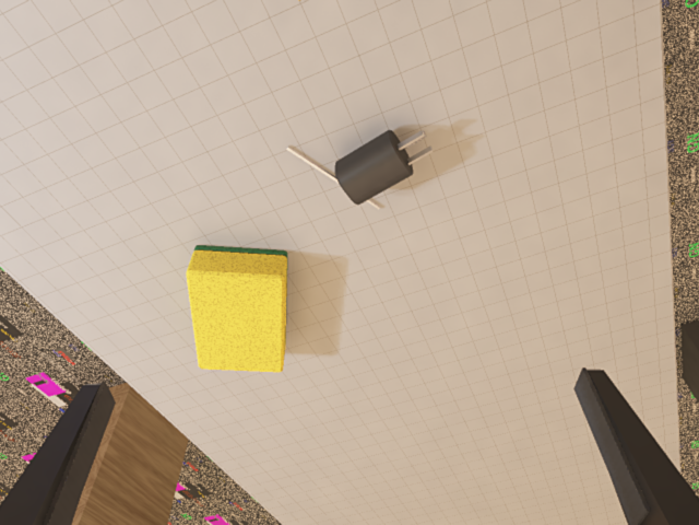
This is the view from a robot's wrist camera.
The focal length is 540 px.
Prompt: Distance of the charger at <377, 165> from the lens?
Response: It's about 34.4 cm away.

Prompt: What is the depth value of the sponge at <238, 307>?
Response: 41.7 cm.

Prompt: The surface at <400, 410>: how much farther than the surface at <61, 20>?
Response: Roughly 24.4 cm.

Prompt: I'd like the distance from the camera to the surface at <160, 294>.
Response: Around 45.2 cm.

